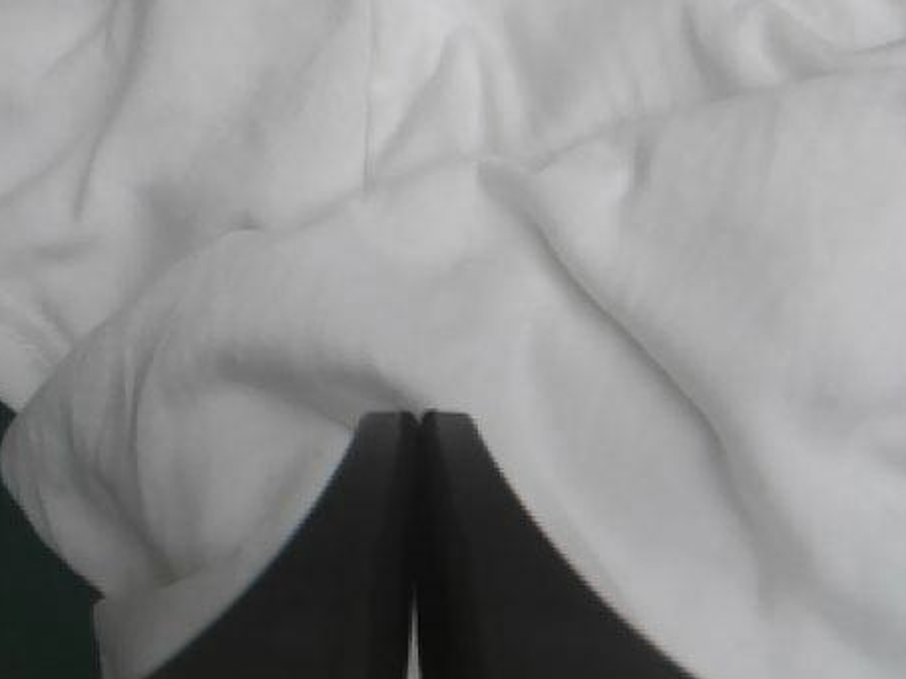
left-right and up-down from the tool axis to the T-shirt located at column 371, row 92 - left 1 centimetre; up 3 centimetres
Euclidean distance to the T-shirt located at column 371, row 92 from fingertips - 9 centimetres
